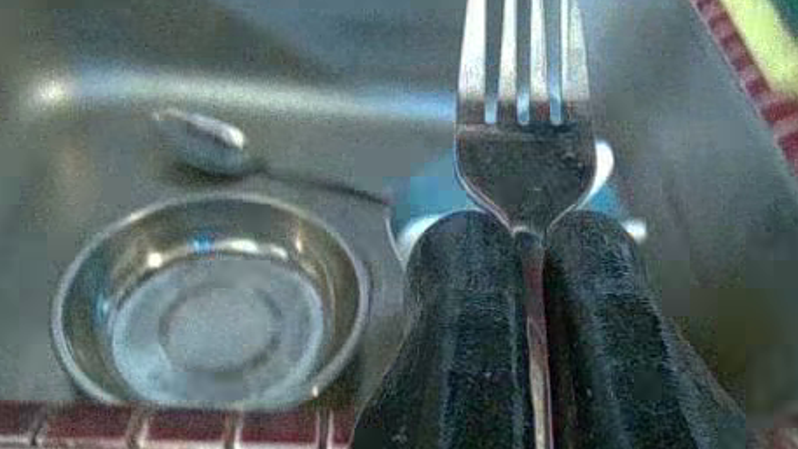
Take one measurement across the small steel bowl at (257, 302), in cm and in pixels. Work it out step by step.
Actual size ≈ 14.6 cm
Edge pixels: (55, 302), (367, 302)
Apparent size = 367 - 55 = 312 px
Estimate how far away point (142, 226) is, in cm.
37.4
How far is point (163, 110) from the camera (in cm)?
44.0
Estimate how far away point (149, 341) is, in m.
0.35
